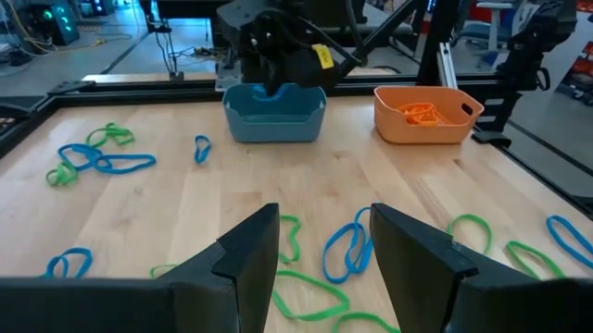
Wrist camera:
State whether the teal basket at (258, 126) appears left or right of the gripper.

left

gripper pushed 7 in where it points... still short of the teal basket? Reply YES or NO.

YES

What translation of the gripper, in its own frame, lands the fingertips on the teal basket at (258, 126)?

left: 2.8 in; down: 1.4 in; forward: 13.2 in

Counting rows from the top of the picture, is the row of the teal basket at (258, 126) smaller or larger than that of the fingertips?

smaller

